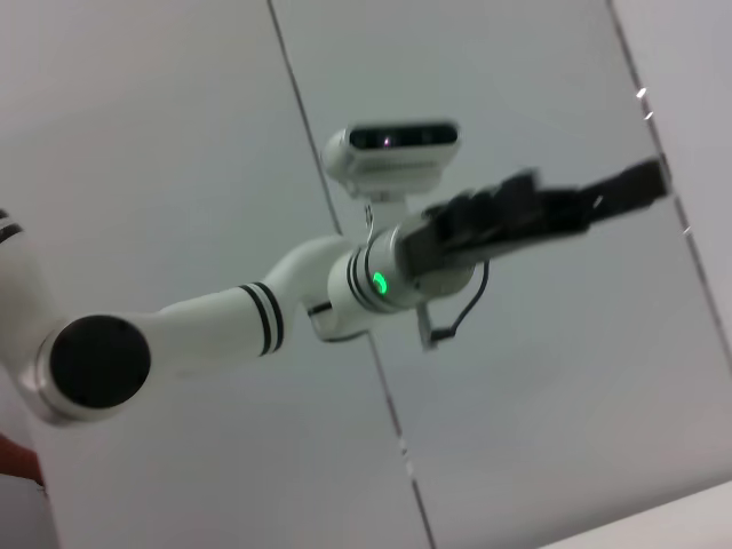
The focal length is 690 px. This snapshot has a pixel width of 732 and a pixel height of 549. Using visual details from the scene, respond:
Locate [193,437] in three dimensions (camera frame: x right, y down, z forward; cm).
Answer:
(-19.9, 17.9, 77.1)

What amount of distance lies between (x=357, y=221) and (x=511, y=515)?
0.377 m

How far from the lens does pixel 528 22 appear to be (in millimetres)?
842

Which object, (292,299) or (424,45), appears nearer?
(292,299)

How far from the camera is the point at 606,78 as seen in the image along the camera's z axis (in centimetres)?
84.0

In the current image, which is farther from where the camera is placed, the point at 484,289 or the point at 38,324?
the point at 484,289

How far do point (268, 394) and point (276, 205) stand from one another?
0.217 metres

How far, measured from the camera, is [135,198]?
801mm

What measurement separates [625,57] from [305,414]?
570 millimetres

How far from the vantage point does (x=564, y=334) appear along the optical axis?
31.84 inches

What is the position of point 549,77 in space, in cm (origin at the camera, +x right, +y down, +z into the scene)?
(21.1, -23.9, 83.7)

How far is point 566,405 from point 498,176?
0.278 metres

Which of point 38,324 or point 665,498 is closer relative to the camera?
point 38,324

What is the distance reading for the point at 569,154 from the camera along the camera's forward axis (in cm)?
82.9

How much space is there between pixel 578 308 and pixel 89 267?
563mm

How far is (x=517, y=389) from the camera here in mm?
799

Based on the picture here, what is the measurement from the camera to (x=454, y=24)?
83.8cm

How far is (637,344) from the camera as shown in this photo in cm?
81.2

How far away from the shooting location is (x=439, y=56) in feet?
2.733

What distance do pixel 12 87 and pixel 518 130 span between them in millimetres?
593

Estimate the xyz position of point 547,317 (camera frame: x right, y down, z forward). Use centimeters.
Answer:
(20.3, 4.8, 81.0)
